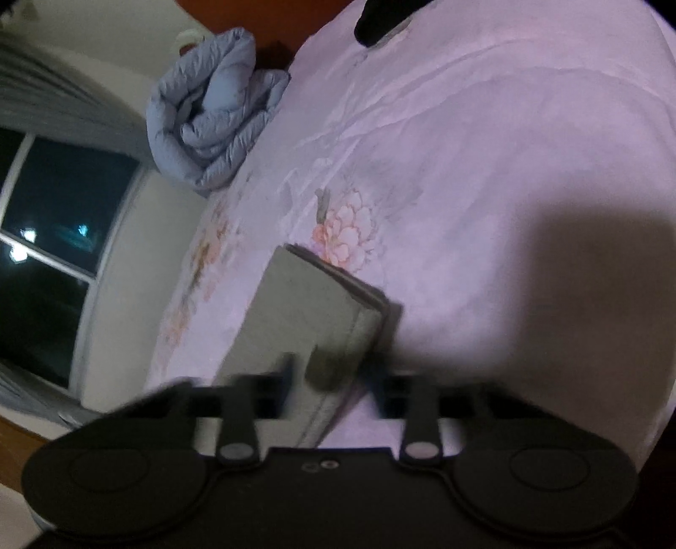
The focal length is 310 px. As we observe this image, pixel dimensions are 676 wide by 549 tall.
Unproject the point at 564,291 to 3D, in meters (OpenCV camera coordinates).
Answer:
(0.077, 0.000, 0.086)

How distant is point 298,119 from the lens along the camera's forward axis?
0.437 meters

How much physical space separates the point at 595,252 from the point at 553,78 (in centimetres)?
9.5

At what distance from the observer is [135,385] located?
164.6 centimetres

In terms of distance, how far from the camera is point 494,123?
128 mm

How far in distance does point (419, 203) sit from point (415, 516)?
14.7cm

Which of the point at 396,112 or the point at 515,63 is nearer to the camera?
the point at 515,63

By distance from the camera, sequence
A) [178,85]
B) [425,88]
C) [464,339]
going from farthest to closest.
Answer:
[178,85] > [425,88] > [464,339]

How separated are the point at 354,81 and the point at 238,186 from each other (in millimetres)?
419

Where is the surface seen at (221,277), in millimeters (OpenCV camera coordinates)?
(-156, -19, 419)

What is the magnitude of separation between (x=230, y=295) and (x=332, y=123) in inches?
8.35

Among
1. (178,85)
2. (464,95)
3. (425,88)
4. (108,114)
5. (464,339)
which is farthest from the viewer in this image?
(108,114)

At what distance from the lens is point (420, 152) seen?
167mm

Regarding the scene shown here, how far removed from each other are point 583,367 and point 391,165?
157 millimetres

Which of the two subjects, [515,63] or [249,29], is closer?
[515,63]

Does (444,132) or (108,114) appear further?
(108,114)

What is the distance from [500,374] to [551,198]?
0.229ft

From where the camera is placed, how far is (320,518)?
0.041 meters

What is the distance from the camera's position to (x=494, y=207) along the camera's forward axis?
0.393 ft

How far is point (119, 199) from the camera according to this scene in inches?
59.01

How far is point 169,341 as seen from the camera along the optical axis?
73.0cm

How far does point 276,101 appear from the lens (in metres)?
0.740

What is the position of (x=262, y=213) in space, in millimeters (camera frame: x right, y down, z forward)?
(-87, -94, 367)
